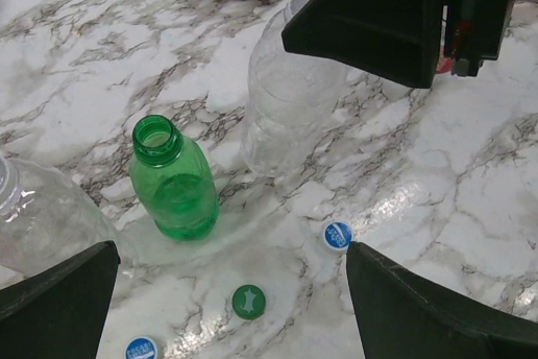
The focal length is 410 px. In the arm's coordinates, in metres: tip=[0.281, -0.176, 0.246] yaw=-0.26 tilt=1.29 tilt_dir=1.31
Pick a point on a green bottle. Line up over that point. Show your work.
Green bottle: at (169, 170)
Where the gripper would land: (243, 327)
Offset right in the picture ≈ -0.045 m
Offset up in the picture ≈ 0.082 m
Picture right, in the arm's axes = (cos(yaw), sin(yaw)) = (cos(-0.26), sin(-0.26)) = (0.966, -0.257)
Picture up, in the arm's axes = (-sin(yaw), cos(yaw)) = (0.257, 0.966)
Move = offset right × picture right + offset up × picture up = -0.045 × (0.966, -0.257) + 0.082 × (0.257, 0.966) = (-0.022, 0.091) m
New position = tip + move = (0.281, -0.176) + (-0.022, 0.091) = (0.259, -0.085) m
Length of the move = √((-0.022)² + 0.091²) = 0.094 m
Already lined up (within 0.02 m)? 0.094 ≥ 0.02, so no
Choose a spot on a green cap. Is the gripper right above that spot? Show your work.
Green cap: at (248, 301)
Where the gripper would land: (243, 327)
Offset right in the picture ≈ 0.005 m
Offset up in the picture ≈ 0.020 m
Picture right, in the arm's axes = (cos(yaw), sin(yaw)) = (cos(-0.26), sin(-0.26)) = (0.966, -0.257)
Picture up, in the arm's axes = (-sin(yaw), cos(yaw)) = (0.257, 0.966)
Move = offset right × picture right + offset up × picture up = 0.005 × (0.966, -0.257) + 0.020 × (0.257, 0.966) = (0.010, 0.018) m
New position = tip + move = (0.281, -0.176) + (0.010, 0.018) = (0.291, -0.158) m
Length of the move = √(0.010² + 0.018²) = 0.021 m
Lined up (within 0.02 m)? 0.021 ≥ 0.02, so no
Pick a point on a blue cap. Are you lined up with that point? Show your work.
Blue cap: at (142, 353)
Where the gripper would land: (243, 327)
Offset right in the picture ≈ -0.083 m
Offset up in the picture ≈ -0.022 m
Picture right, in the arm's axes = (cos(yaw), sin(yaw)) = (cos(-0.26), sin(-0.26)) = (0.966, -0.257)
Picture up, in the arm's axes = (-sin(yaw), cos(yaw)) = (0.257, 0.966)
Move = offset right × picture right + offset up × picture up = -0.083 × (0.966, -0.257) + (-0.022) × (0.257, 0.966) = (-0.086, 0.000) m
New position = tip + move = (0.281, -0.176) + (-0.086, 0.000) = (0.195, -0.176) m
Length of the move = √((-0.086)² + 0.000²) = 0.086 m
Lined up (within 0.02 m)? 0.086 ≥ 0.02, so no
